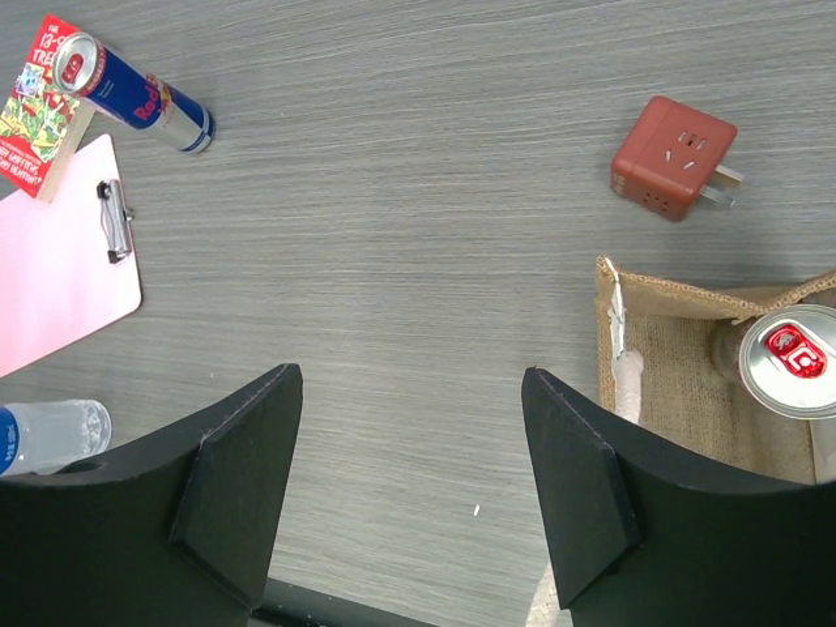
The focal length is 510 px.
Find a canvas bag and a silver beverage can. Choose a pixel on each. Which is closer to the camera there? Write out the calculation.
Canvas bag: at (692, 408), depth ≈ 35.0 cm
Silver beverage can: at (788, 349), depth ≈ 22.3 cm
Compare the depths: 22.3 < 35.0
Closer to the camera: silver beverage can
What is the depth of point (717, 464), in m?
0.079
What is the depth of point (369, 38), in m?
0.471
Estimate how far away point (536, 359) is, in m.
0.395
